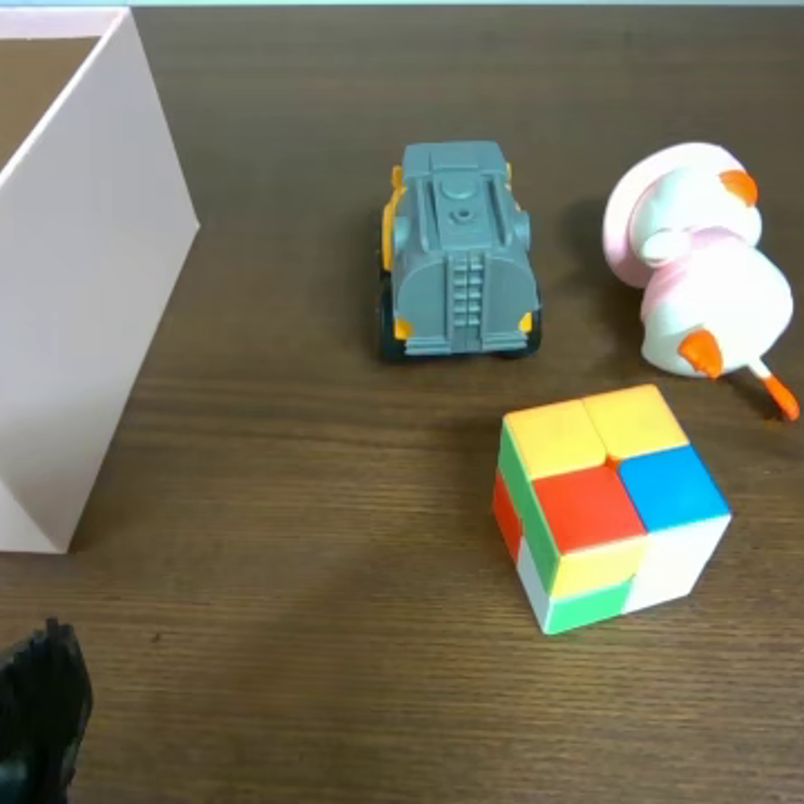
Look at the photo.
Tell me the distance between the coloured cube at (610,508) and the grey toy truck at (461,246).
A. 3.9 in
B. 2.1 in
A

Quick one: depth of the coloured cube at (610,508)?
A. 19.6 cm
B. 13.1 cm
A

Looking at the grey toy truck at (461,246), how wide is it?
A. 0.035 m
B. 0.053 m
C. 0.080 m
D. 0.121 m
B

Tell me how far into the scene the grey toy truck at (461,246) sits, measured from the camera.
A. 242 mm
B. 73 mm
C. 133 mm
A

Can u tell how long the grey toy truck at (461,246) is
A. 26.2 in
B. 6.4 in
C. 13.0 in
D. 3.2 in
D

